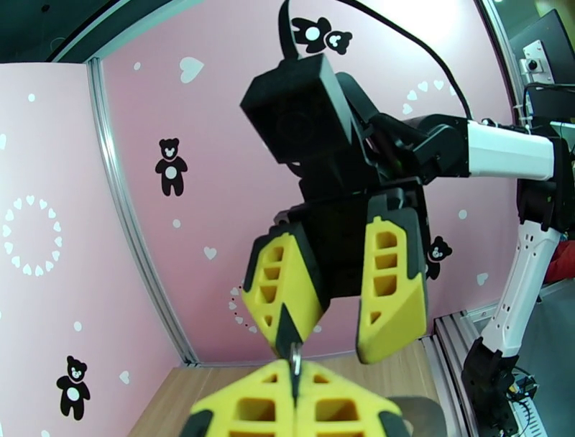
i need the depth for pixel <333, 24>
Tell me briefly.
Its depth is about 21.3 inches.

What is the Euclidean distance between pixel <541, 241> and pixel <374, 305>? Tell me briefly.
It comes to 14.1 inches.

Depth of pixel <374, 305> from the viewer? Tell me briefly.
Its depth is about 4.5 inches.

Pixel <137, 183> is how far from the camera? Tell me briefly.
I'd estimate 28.6 inches.

how much further back is pixel <174, 372> compared to pixel <490, 147>
Tell me briefly.
I'd say 19.9 inches.

Please report the distance between the lens and pixel <541, 241>. Tell me briefly.
Approximately 11.8 inches.

Estimate the distance from the camera to pixel <104, 80>. Tell me briefly.
Pixel <104, 80> sits about 26.2 inches away.

